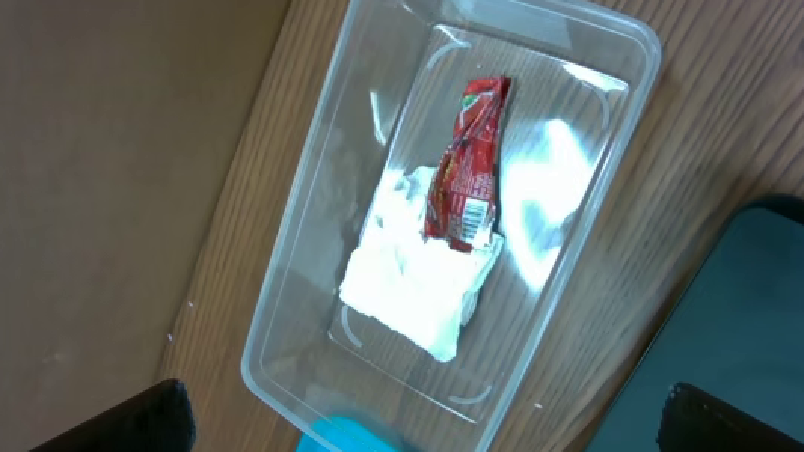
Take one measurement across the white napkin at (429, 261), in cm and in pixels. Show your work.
True span ≈ 11.2 cm
Edge pixels: (362, 232), (481, 284)
Apparent span = √((481 − 362)² + (284 − 232)²) = 130 px
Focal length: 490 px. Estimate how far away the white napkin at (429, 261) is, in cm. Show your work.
Distance from the camera = focal length × true span / apparent span = 490 × 11.2 / 130 = 42.2 cm
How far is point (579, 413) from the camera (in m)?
0.37
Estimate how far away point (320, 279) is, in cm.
41.5
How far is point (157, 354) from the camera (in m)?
0.53
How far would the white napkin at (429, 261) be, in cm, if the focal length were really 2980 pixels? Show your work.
Distance from the camera = focal length × true span / apparent span = 2980 × 11.2 / 130 = 256.7 cm
